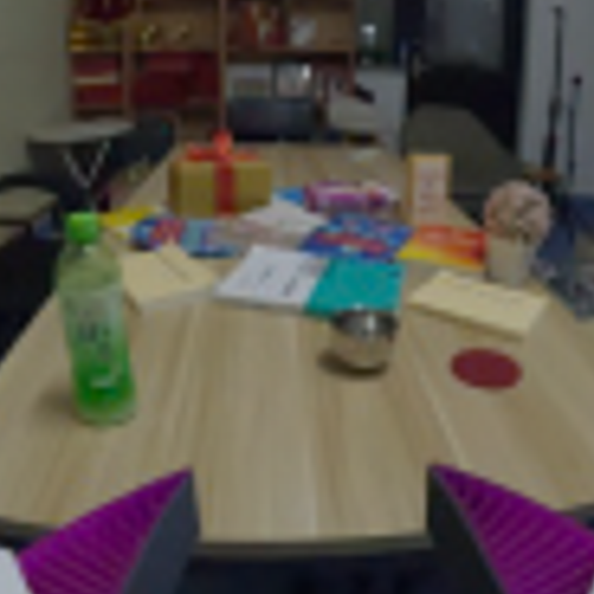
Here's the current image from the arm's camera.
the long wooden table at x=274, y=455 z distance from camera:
2 feet
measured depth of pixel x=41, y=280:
5 feet
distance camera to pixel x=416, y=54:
12 feet
